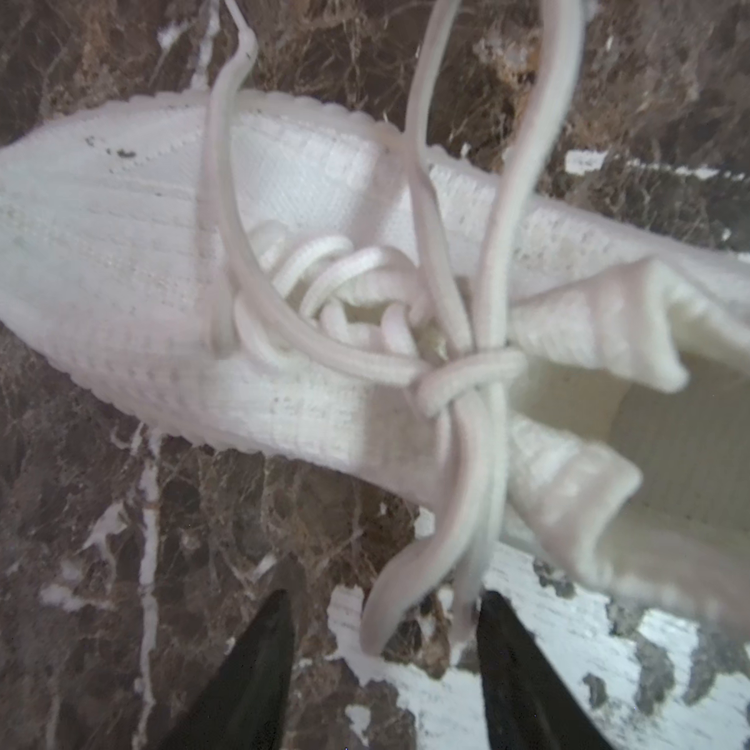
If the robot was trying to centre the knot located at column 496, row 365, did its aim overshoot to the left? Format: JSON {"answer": "yes"}
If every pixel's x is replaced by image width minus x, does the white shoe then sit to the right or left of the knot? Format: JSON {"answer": "right"}
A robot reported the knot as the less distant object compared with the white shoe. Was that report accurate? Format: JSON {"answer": "yes"}
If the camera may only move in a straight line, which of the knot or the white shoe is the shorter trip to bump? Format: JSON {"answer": "the knot"}
